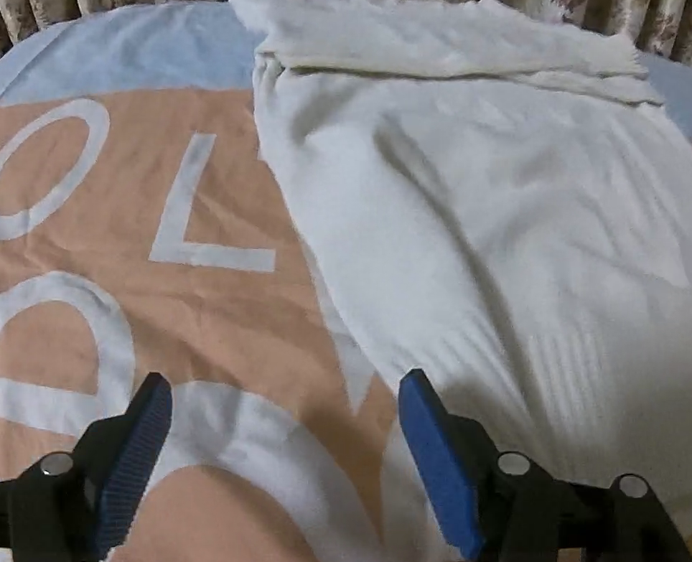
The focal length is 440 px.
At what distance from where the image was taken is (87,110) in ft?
0.936

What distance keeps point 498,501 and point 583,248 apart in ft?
0.583

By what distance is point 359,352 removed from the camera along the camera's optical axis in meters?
0.178

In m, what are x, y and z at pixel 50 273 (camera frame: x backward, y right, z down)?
(-0.190, -0.151, -0.003)

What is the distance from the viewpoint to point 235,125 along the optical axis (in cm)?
27.3

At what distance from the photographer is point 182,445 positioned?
14.7 cm

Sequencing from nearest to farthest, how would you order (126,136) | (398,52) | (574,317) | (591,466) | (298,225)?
1. (591,466)
2. (574,317)
3. (298,225)
4. (126,136)
5. (398,52)

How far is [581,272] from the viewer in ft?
0.661

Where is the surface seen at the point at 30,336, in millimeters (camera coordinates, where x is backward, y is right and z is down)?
(-166, -146, 28)

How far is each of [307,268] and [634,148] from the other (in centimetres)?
28.0

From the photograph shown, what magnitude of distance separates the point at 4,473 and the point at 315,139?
22.7cm

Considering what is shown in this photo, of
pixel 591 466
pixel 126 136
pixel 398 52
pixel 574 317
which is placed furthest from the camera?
pixel 398 52

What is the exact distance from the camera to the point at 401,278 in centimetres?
17.7

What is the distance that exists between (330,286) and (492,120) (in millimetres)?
184

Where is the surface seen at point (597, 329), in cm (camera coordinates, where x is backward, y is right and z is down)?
(-18.2, 11.9, 2.4)

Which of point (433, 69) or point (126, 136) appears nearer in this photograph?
point (126, 136)

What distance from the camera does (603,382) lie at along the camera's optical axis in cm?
16.6

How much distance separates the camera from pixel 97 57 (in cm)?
34.3

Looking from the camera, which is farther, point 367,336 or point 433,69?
point 433,69

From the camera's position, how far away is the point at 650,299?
0.639 ft

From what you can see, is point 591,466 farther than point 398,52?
No

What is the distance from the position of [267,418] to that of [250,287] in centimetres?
6.3

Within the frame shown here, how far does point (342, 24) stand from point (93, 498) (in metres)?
0.364
